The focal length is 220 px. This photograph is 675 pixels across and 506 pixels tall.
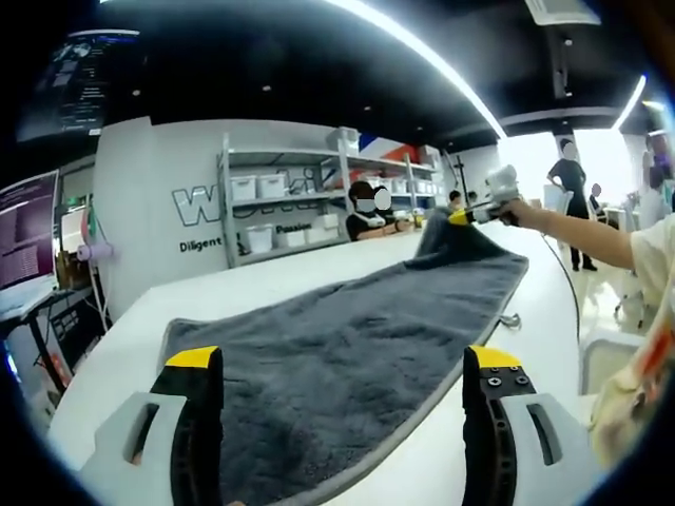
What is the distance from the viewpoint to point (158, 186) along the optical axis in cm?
187.4

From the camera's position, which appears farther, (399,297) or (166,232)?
(166,232)

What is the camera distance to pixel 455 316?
249mm

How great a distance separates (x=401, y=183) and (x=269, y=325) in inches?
147.41

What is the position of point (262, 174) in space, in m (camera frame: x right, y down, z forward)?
(-1.060, -1.041, 2.726)

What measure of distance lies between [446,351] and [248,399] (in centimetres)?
18.3

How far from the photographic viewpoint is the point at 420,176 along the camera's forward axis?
4.637 m

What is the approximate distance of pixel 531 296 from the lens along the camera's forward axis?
244mm

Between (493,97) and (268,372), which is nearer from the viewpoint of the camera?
(268,372)

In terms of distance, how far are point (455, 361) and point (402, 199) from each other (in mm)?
4252

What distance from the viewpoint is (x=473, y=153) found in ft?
16.712

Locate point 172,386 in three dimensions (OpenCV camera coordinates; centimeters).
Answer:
(-7.5, 5.9, 6.4)

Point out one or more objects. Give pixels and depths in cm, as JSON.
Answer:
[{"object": "grey towel", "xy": [347, 349], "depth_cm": 21.9}]

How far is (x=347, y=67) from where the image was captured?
2.046m

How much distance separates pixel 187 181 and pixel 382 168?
3.126 meters

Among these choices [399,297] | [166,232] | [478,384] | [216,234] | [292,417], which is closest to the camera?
[478,384]

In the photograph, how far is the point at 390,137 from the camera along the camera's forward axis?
4.270 metres

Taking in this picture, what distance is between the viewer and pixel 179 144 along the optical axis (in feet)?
6.549
